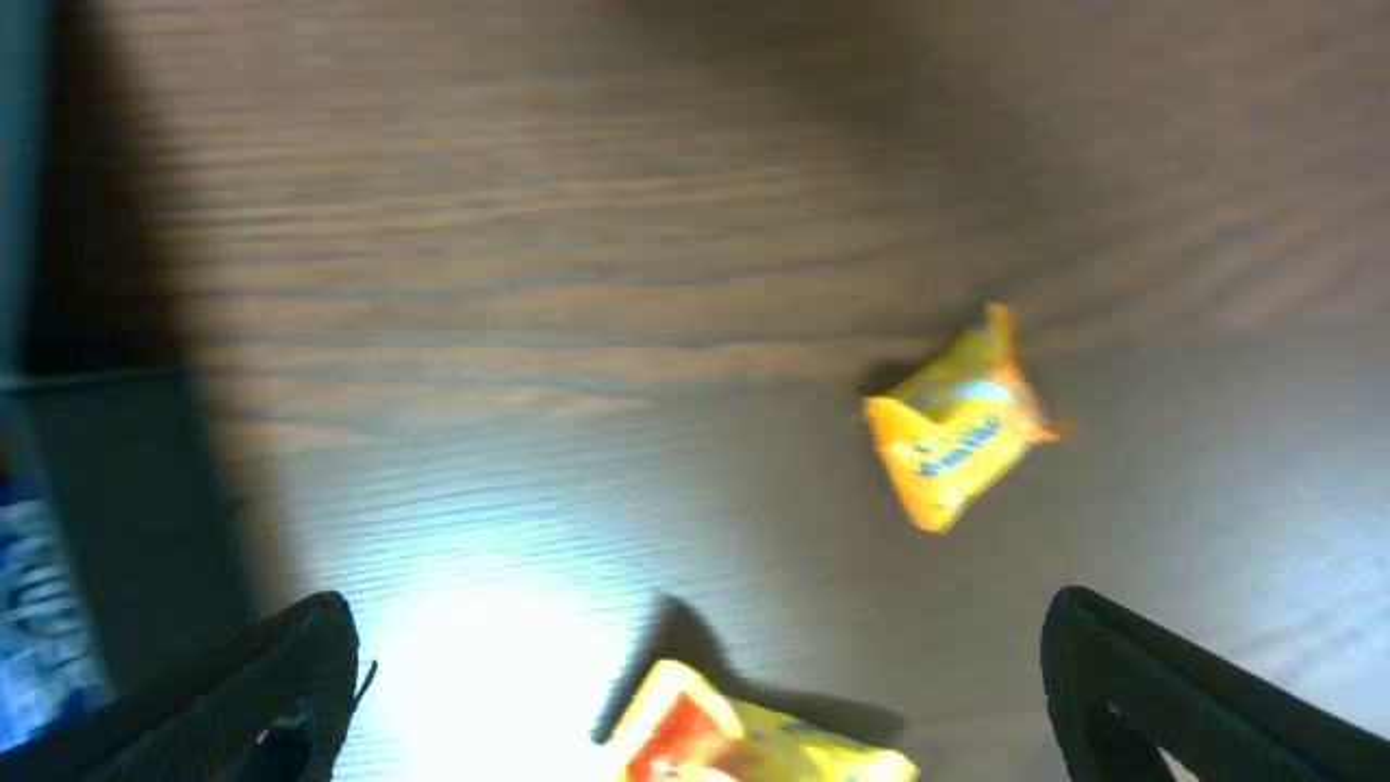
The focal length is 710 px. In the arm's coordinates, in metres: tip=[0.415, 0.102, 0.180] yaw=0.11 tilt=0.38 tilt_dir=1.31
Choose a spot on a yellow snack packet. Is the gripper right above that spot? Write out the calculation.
Yellow snack packet: pixel (958, 422)
Spot straight below the gripper: (622, 440)
Error right in the picture ≈ 0.127 m
Error up in the picture ≈ 0.010 m
Picture right, in the arm's axes = (cos(yaw), sin(yaw)) = (cos(0.11), sin(0.11)) = (0.994, 0.110)
Picture up, in the arm's axes = (-sin(yaw), cos(yaw)) = (-0.110, 0.994)
Move = error right * picture right + error up * picture up = 0.127 * (0.994, 0.110) + 0.010 * (-0.110, 0.994) = (0.125, 0.024) m
Target = tip + move = (0.415, 0.102) + (0.125, 0.024) = (0.540, 0.126) m
Distance to move = sqrt(0.125^2 + 0.024^2) = 0.127 m
Lined up (within 0.02 m)? 0.127 >= 0.02, so no
